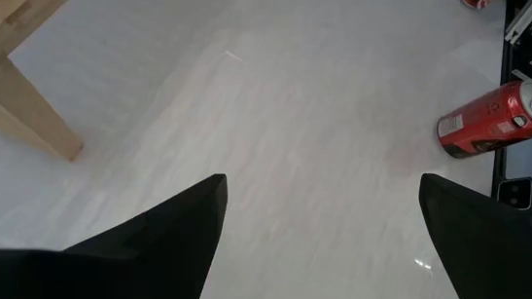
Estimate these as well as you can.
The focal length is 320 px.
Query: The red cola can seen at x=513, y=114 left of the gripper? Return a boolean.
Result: False
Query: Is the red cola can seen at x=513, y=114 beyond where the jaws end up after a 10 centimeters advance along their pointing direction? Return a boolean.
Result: True
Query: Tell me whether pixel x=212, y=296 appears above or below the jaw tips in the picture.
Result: Below
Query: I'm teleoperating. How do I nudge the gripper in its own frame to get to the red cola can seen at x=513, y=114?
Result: Right by 22.3 centimeters, down by 4.0 centimeters, forward by 22.1 centimeters
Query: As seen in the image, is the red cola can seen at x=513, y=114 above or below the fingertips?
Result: Above
